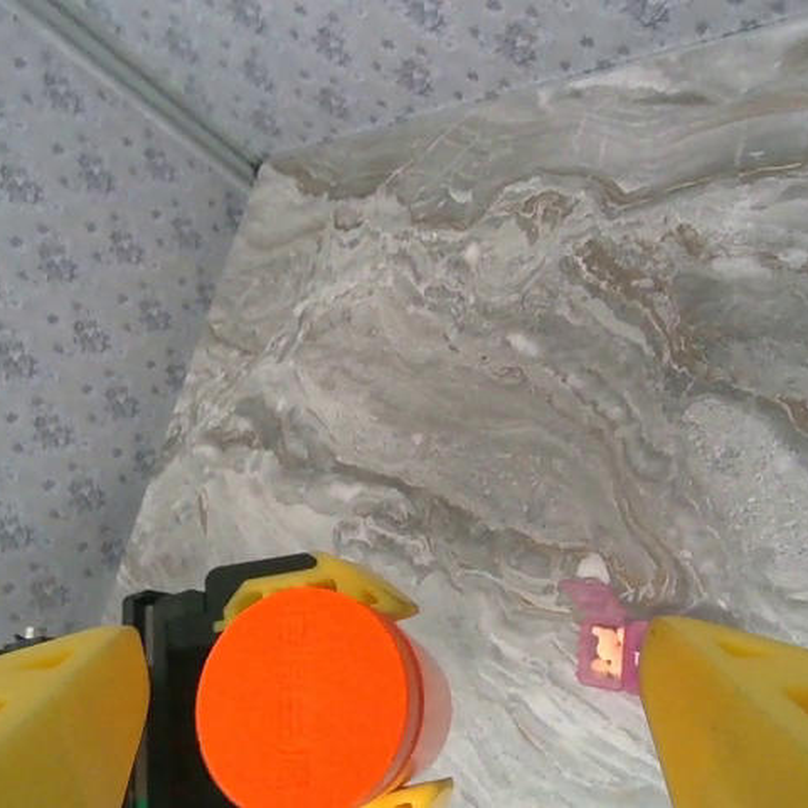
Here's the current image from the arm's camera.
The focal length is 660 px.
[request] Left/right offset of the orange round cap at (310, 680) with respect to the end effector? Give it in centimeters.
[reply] 1.8 centimeters to the left
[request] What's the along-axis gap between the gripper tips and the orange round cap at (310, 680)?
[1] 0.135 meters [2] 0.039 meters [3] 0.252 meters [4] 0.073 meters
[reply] 2
